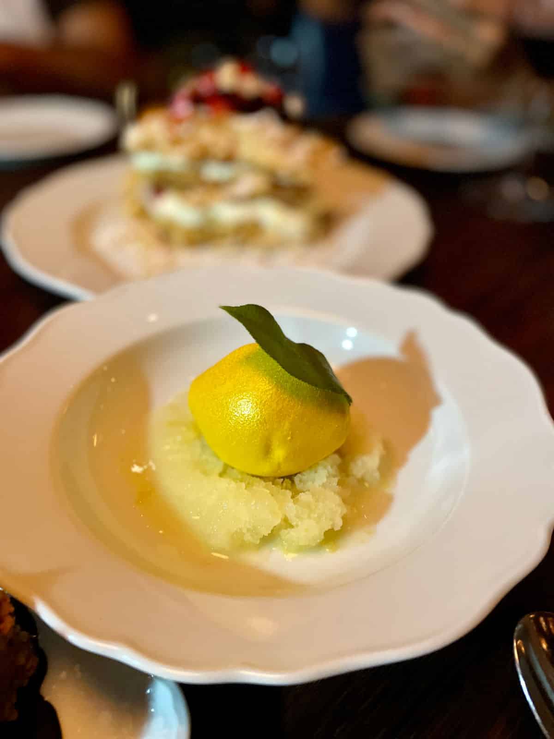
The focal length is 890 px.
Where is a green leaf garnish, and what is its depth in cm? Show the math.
Pixel: (287, 348)
Edges: (221, 305), (351, 401)
Size in the image = sqrt((351 - 221)^2 + (401 - 305)^2) = 162 px
Real size ≈ 6.3 cm
Depth = focal length * real size / size in the image = 890 * 6.3 / 162 = 34.6 cm
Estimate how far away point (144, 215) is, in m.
0.609
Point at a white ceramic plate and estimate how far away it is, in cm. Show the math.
Pixel: (439, 138)
Edges: (348, 131), (531, 144)
Size in the image = sqrt((531 - 348)^2 + (144 - 131)^2) = 183 px
Real size ≈ 14.5 cm
Depth = focal length * real size / size in the image = 890 * 14.5 / 183 = 70.5 cm
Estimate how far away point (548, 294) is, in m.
0.515
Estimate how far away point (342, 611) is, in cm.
30.2
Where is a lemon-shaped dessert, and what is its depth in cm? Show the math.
Pixel: (267, 414)
Edges: (190, 388), (342, 443)
Size in the image = sqrt((342 - 190)^2 + (443 - 388)^2) = 162 px
Real size ≈ 6.4 cm
Depth = focal length * real size / size in the image = 890 * 6.4 / 162 = 35.2 cm
